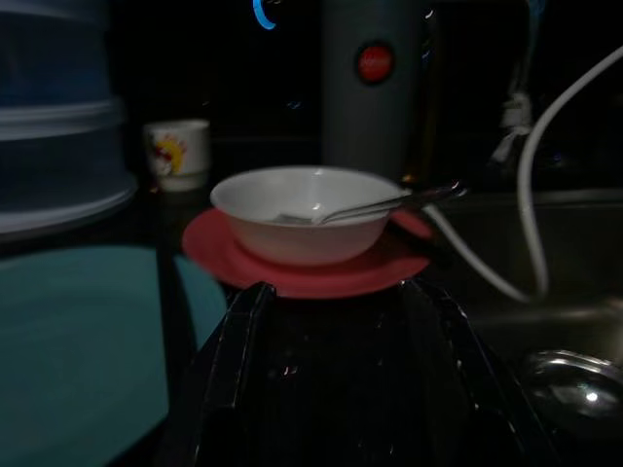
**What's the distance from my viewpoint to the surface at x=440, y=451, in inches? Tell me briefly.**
Seen from the camera, the surface at x=440, y=451 lies at a depth of 2.9in.

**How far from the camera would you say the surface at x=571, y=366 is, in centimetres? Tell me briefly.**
Along the camera's viewing axis, the surface at x=571, y=366 is 45.0cm out.

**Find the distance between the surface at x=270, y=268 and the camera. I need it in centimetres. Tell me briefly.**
The surface at x=270, y=268 sits 30.4cm from the camera.

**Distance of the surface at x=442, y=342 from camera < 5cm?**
no

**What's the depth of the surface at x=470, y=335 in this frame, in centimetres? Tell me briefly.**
The z-distance from the camera to the surface at x=470, y=335 is 7.9cm.

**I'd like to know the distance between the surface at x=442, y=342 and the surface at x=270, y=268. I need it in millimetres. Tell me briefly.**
Measured in 3D, the distance from the surface at x=442, y=342 to the surface at x=270, y=268 is 233mm.

